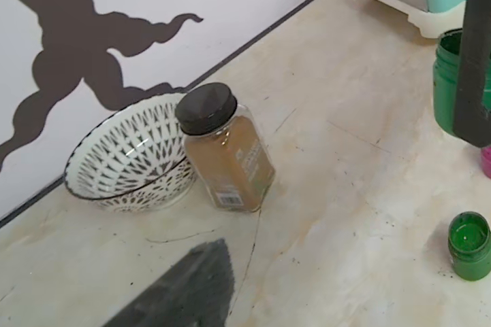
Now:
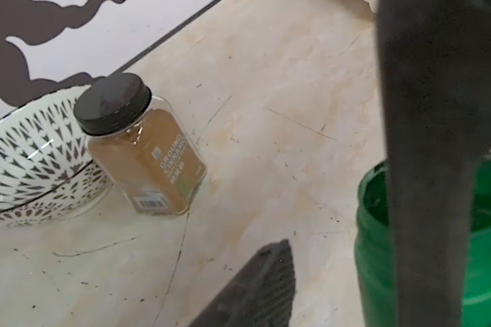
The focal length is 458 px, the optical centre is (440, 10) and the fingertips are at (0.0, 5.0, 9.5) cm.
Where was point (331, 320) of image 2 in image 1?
[389, 312]
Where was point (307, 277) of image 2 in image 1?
[365, 274]
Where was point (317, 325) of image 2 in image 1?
[374, 318]
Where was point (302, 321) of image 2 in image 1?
[360, 313]
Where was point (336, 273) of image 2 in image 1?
[392, 273]
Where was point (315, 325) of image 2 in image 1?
[372, 318]
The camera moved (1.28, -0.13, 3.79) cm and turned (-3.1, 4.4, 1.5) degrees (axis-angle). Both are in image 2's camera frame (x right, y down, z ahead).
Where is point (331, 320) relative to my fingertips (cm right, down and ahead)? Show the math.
In image 1: (389, 312)
Lens distortion: small
Without the rotation = (389, 312) rotated by (3.1, -4.4, -1.5) degrees = (363, 282)
Shift in y = 282 − 320 = -38 px
Pixels from centre = 282 − 10 = 272 px
Depth = (focal length × move down − pixels from centre × move ahead) ÷ shift = (458 × (-0.13) − 272 × 3.79) ÷ (-38) = (-59.54 − 1030.88) ÷ (-38) = -1090.42 ÷ (-38) = 28.7 cm
Right of the camera ≈ -6.8 cm
Down from the camera ≈ 18.3 cm
From the fingertips = (right, down, depth) − fingertips = (-6.8, 18.3, 28.7) − (0.0, 5.0, 9.5) = (-6.8, 13.3, 19.2) cm
Is that point where the fingertips would close? no
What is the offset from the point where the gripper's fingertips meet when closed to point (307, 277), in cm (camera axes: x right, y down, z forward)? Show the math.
In image 1: (365, 274)
Lens distortion: small
Without the rotation = (365, 274) rotated by (3.1, -4.4, -1.5) degrees = (338, 248)
Shift in x = 338 − 307 = 31 px
Pixels from centre = 338 − 440 = -102 px
Depth = (focal length × move right − pixels from centre × move ahead) ÷ shift = (458 × 1.28 − (-102) × 3.79) ÷ 31 = (586.24 − (-386.58)) ÷ 31 = 972.82 ÷ 31 = 31.4 cm
Right of the camera ≈ -9.2 cm
Down from the camera ≈ 17.3 cm
From the fingertips = (right, down, depth) − fingertips = (-9.2, 17.3, 31.4) − (0.0, 5.0, 9.5) = (-9.2, 12.3, 21.9) cm
Is that point where the fingertips would close? no
